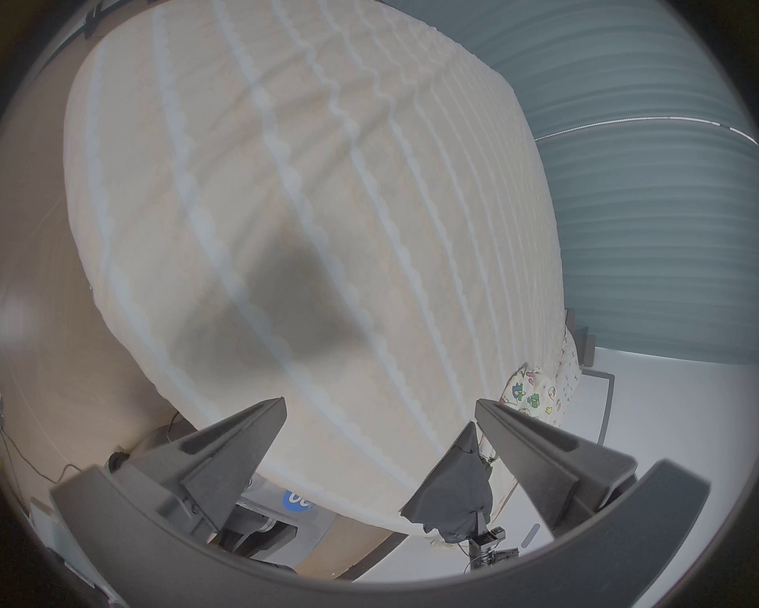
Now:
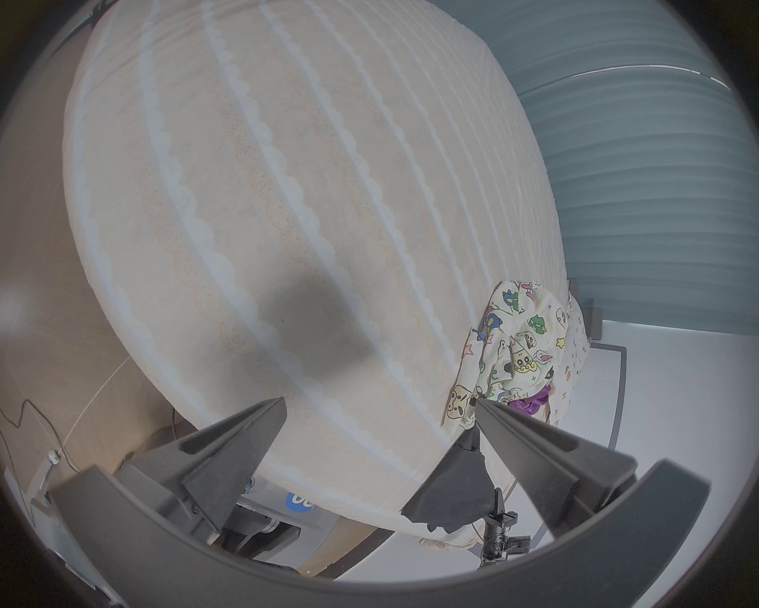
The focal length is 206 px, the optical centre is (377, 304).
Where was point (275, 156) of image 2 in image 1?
[409, 392]
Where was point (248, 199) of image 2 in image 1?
[397, 425]
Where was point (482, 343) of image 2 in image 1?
hidden
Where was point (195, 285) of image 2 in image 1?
[374, 473]
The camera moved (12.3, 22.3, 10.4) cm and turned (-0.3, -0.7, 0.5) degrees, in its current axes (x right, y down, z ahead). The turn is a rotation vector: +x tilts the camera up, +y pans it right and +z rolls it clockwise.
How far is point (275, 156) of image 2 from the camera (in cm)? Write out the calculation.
In image 1: (409, 392)
Lens distortion: too large to triangulate
Depth by eye ~ 13.1 cm
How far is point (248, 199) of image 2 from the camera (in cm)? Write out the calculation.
In image 1: (397, 425)
Lens distortion: too large to triangulate
Depth by eye ~ 12.5 cm
